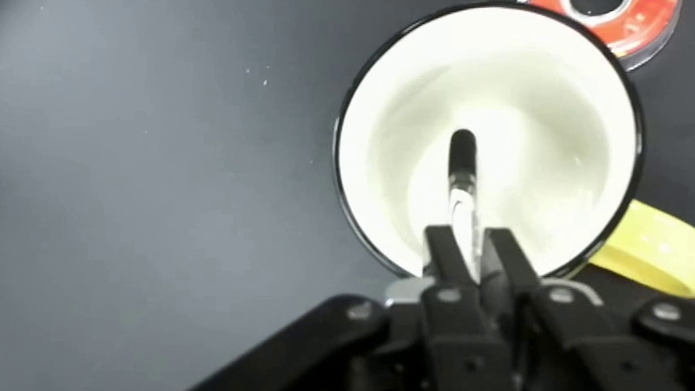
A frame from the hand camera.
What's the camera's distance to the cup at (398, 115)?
Around 212 mm
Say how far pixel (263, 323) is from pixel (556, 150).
Around 164 mm
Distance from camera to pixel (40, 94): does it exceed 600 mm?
No
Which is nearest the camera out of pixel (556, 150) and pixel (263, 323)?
Pixel (556, 150)
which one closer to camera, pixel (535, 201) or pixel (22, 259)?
Pixel (535, 201)
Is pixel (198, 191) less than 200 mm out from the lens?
No
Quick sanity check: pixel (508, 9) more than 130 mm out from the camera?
Yes
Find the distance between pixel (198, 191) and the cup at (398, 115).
Around 151 mm
